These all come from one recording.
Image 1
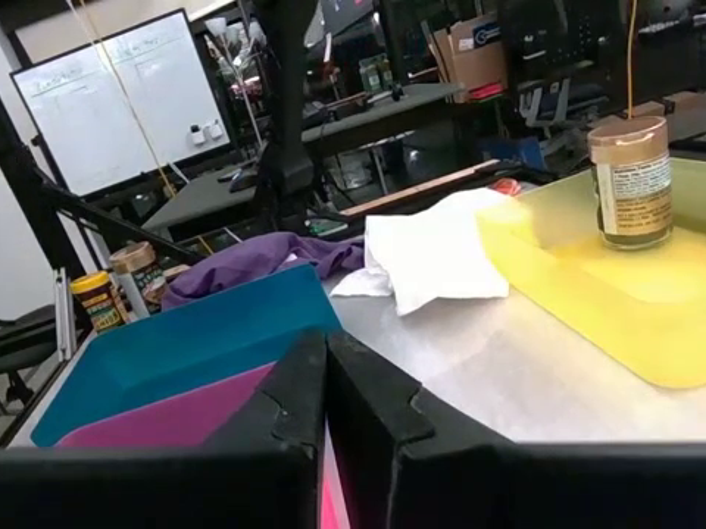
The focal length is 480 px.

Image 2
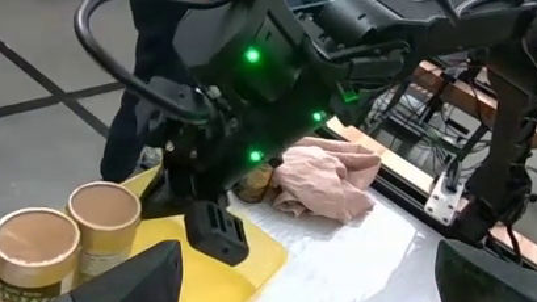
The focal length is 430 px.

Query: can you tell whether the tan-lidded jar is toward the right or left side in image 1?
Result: right
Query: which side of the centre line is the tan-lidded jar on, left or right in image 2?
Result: left
